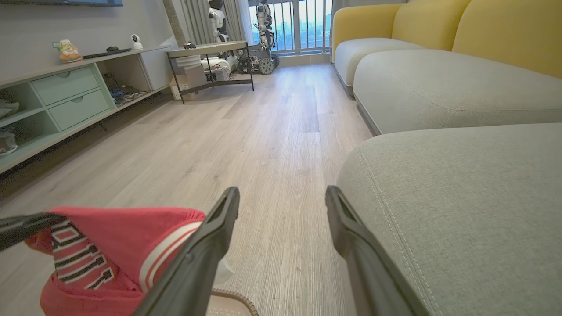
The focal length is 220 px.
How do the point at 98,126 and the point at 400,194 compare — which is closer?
the point at 400,194

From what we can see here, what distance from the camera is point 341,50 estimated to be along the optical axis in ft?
7.11

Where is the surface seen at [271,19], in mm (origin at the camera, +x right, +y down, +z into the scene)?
(-127, -1911, 2987)

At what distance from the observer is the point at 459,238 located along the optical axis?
232mm

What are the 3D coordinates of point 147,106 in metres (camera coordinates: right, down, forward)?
(-1.358, -0.538, 2.237)

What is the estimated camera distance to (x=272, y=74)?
2.96 metres

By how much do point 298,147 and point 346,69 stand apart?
3.220 feet

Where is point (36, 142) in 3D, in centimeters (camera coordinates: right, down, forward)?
(-136.1, -9.1, 117.5)

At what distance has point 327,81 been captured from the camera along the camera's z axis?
2346 mm

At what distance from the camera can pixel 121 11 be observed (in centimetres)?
214.0

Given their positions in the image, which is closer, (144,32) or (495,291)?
(495,291)

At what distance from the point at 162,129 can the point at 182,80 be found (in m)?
0.76

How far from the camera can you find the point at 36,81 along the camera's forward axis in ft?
3.66

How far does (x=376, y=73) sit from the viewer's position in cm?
114.4

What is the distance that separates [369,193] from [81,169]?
155.8 centimetres

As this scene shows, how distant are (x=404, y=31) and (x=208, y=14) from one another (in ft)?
7.60

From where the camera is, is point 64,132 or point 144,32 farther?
point 144,32

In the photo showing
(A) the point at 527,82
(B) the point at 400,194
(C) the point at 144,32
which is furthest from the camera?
(C) the point at 144,32

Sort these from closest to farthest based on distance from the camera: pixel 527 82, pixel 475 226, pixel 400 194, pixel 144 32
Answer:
pixel 475 226, pixel 400 194, pixel 527 82, pixel 144 32

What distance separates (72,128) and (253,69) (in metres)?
2.34

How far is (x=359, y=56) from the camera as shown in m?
1.60

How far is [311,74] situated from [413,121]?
228.1 cm

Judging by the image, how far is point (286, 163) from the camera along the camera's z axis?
1.06 m
